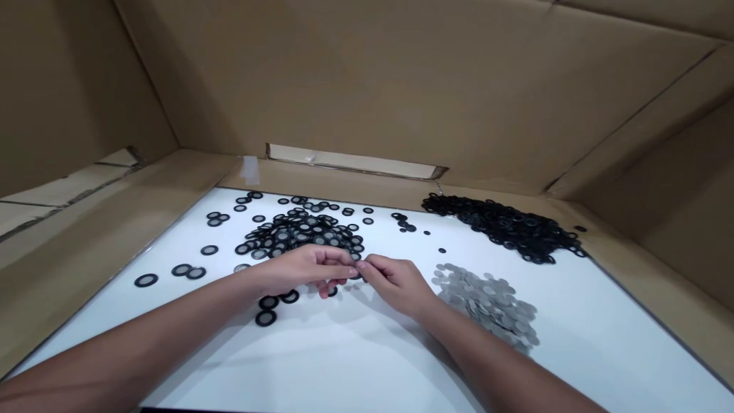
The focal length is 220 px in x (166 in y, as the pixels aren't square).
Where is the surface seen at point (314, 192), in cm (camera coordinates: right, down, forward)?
(-12.4, -4.2, 52.0)

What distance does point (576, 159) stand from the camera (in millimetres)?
631

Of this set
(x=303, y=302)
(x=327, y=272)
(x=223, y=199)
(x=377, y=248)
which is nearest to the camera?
(x=327, y=272)

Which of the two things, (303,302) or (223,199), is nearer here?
(303,302)

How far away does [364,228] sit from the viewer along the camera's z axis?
44.9 cm

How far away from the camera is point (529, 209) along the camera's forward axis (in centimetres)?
62.5

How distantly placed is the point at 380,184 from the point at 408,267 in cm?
38.4

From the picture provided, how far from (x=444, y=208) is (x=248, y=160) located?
527 mm

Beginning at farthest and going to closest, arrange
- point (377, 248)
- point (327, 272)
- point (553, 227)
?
point (553, 227) > point (377, 248) > point (327, 272)

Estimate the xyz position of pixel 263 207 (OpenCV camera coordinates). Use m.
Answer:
(-0.213, 0.003, 0.453)

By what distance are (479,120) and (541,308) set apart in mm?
530

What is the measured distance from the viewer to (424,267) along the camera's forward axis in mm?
388

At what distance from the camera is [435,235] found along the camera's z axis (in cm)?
47.3

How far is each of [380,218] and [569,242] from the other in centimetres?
43.4

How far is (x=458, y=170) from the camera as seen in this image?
641 mm

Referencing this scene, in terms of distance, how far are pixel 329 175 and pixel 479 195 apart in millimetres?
425

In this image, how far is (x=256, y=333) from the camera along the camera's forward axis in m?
0.249

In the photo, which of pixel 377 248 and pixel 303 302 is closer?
pixel 303 302

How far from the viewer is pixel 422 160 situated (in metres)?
0.616

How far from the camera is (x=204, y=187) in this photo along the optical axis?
46.9cm

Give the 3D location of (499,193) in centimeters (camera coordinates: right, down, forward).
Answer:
(38.8, -5.0, 68.2)

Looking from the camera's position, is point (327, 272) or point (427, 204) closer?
point (327, 272)

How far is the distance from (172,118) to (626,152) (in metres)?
1.140
